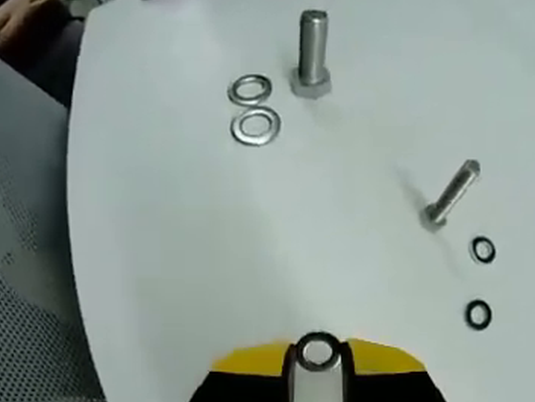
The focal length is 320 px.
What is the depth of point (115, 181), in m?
0.207
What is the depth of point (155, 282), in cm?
17.3
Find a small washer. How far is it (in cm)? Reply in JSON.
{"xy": [259, 84], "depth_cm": 25.0}
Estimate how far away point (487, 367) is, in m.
0.148
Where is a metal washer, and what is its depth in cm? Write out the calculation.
Location: (253, 140)
Opposite edges: (231, 125), (279, 125)
Span in pixels = 279 - 231 = 48 px
Real span ≈ 3.6 cm
Distance from the camera = focal length * real span / span in pixels = 320 * 3.6 / 48 = 24.0 cm
